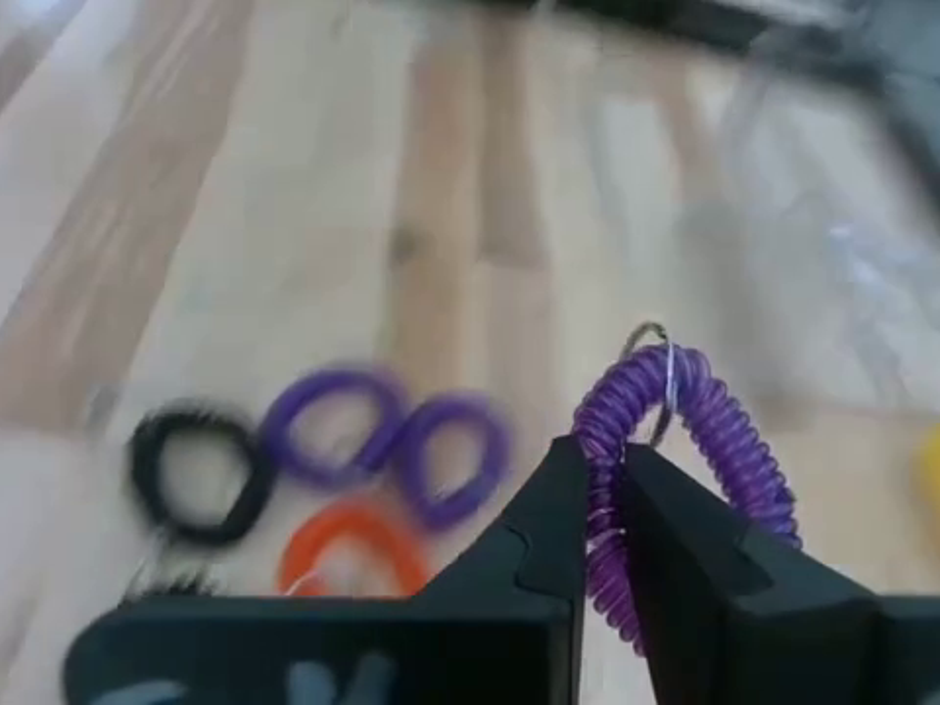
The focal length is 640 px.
Moving a pointer rightward across the image, is the black keychain at 181,422 reached after the purple keychain at 404,431?
Answer: No
Quick one: tapping the purple keychain at 404,431 to move it nearer the purple coil at 629,388. right or left side, as seen in the image?
Answer: Left
Which piece, right or left, would the purple coil at 629,388 land in if the picture were sliced top to bottom at a point between the purple coil at 629,388 and the black keychain at 181,422?
Answer: Right
Does the purple coil at 629,388 fail to be farther from the camera than the black keychain at 181,422?
Answer: Yes
